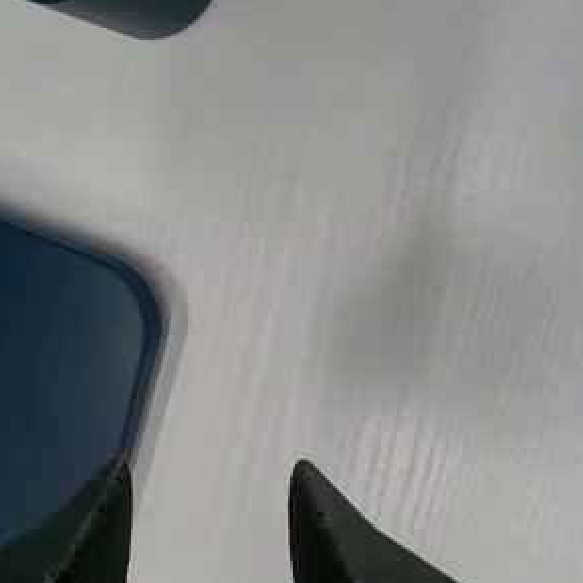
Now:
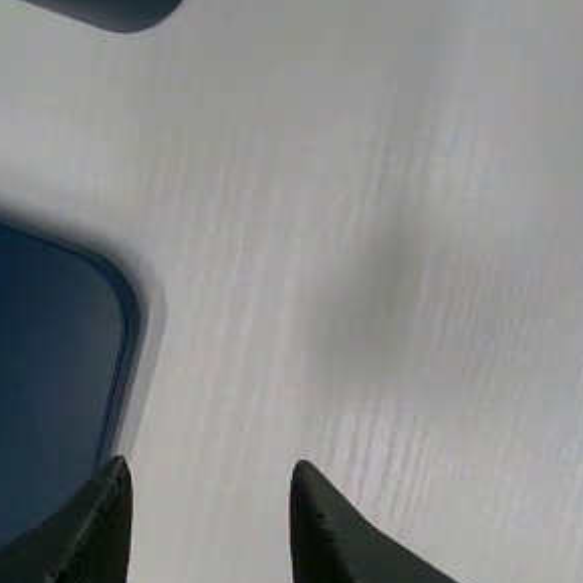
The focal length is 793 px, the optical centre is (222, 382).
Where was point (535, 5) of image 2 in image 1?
[565, 12]
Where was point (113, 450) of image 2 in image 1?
[130, 455]
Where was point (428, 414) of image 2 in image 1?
[450, 426]
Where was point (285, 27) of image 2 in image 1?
[309, 34]
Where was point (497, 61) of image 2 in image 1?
[524, 69]
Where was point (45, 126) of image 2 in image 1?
[69, 132]
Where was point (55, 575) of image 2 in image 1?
on the gripper
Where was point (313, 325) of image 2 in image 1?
[335, 335]
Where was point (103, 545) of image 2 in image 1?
on the gripper
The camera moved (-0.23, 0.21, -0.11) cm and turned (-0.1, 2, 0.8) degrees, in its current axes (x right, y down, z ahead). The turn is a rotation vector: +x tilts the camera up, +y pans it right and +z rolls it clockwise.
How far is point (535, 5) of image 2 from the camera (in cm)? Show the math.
In image 1: (565, 12)
Lens distortion: small
With the camera's turn undone = (565, 12) rotated by (0.1, -2, -0.8) degrees = (528, 11)
Parallax in x = 528 - 535 = -7 px, too small to triangulate
Depth ≈ 19.1 cm
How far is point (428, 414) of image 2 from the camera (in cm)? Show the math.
In image 1: (450, 426)
Lens distortion: small
With the camera's turn undone = (450, 426) rotated by (0.1, -2, -0.8) degrees = (421, 421)
Parallax in x = 421 - 428 = -7 px, too small to triangulate
Depth ≈ 22.4 cm
